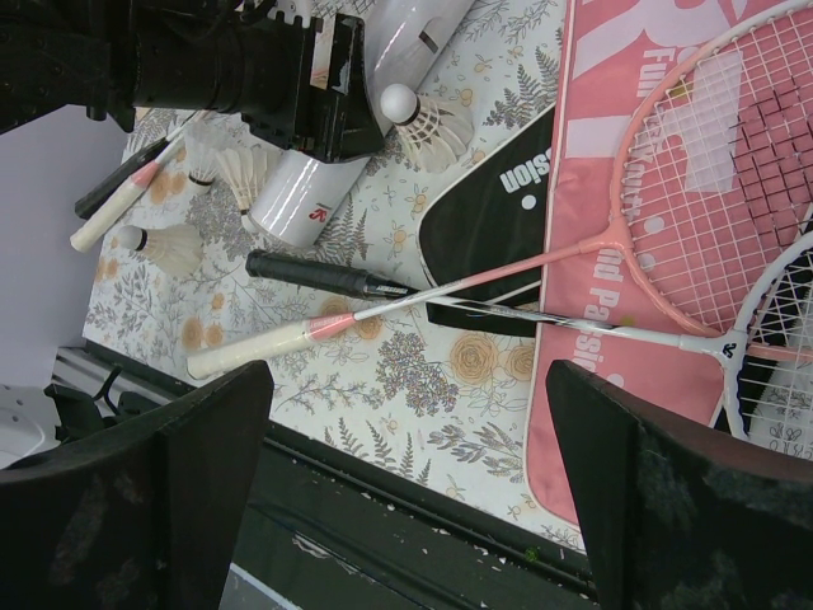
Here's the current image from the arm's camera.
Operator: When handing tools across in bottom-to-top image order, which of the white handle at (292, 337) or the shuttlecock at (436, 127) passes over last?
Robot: the shuttlecock
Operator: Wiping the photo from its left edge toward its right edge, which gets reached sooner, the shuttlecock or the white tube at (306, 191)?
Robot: the white tube
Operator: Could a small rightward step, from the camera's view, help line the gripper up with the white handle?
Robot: no
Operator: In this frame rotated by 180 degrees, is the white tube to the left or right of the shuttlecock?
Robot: right
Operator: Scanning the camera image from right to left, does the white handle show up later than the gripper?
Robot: yes
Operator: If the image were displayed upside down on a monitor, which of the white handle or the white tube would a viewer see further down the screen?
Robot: the white tube
